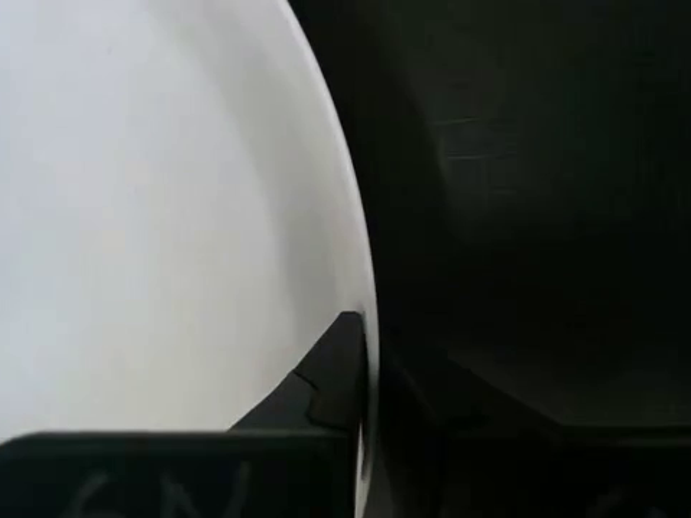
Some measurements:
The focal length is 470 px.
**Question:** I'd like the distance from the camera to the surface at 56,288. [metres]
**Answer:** 0.142

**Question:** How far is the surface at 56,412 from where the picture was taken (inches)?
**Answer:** 5.6

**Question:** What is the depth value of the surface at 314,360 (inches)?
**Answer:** 3.1

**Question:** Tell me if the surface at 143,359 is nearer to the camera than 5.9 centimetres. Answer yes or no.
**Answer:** No

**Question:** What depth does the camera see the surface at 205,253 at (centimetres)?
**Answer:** 13.0

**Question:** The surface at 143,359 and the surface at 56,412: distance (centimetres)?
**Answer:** 3.7

